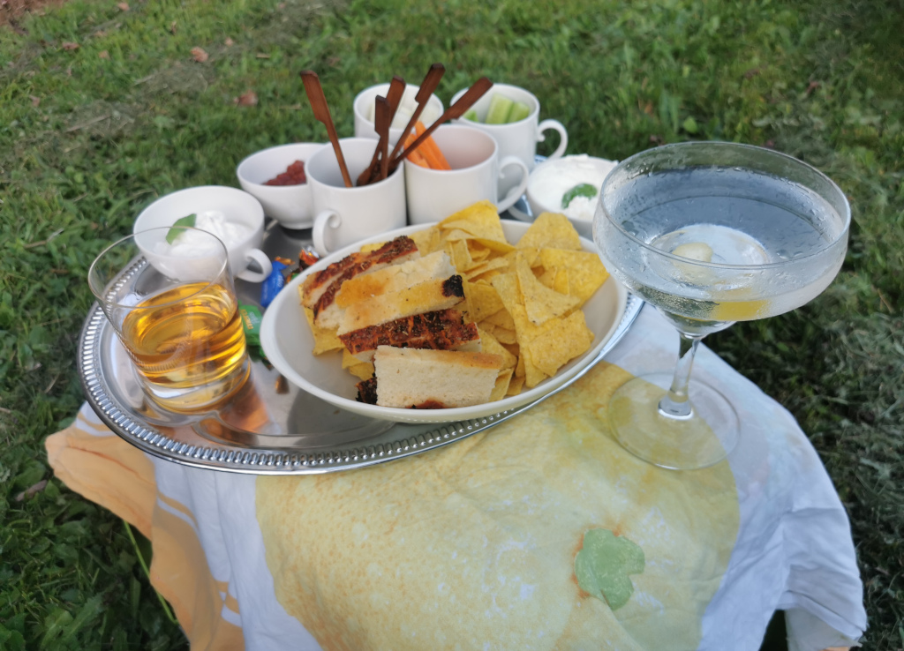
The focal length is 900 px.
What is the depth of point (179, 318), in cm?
50.4
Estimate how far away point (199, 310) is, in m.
0.503
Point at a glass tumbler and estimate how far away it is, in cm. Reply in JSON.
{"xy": [175, 315], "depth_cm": 50.3}
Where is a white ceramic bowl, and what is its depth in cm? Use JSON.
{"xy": [342, 385], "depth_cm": 52.3}
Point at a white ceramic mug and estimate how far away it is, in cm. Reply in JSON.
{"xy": [231, 214], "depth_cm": 63.8}
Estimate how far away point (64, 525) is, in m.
0.689
